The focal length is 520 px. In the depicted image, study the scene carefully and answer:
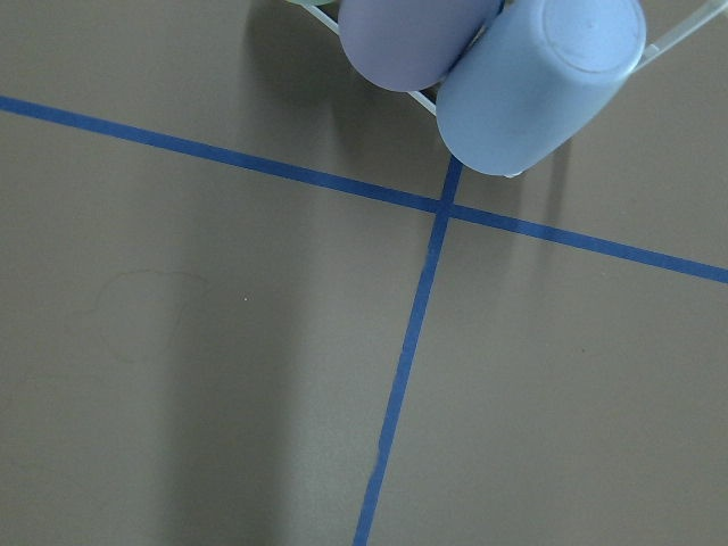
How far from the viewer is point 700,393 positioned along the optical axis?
1.299 ft

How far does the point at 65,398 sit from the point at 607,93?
395mm

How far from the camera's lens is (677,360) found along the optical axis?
39.4cm

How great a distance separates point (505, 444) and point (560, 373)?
2.63 inches

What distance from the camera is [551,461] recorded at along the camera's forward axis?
1.295ft

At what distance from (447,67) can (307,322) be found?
19.7cm

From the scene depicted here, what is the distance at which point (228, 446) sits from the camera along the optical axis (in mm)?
386

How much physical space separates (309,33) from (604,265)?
27.2 centimetres

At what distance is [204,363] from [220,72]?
0.209 metres

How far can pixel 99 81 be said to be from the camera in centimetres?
36.9

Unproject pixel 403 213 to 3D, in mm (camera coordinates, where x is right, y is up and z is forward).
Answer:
(28, 42, 382)

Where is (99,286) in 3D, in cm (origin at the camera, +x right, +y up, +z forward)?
(-19.0, -1.1, 37.6)

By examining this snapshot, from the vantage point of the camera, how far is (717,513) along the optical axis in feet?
1.316

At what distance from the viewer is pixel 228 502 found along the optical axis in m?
0.388

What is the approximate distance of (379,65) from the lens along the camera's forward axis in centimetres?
29.3

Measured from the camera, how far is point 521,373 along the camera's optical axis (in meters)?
0.390

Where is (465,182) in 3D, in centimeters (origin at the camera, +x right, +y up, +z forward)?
(7.4, 6.4, 38.2)

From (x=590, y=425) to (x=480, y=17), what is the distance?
30.0cm
